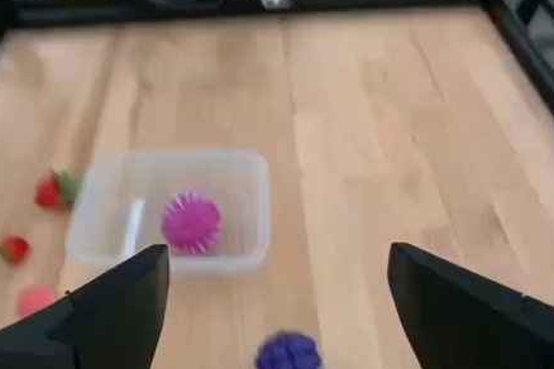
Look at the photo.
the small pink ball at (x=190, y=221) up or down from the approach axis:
Down.
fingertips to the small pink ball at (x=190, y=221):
25.4 cm.
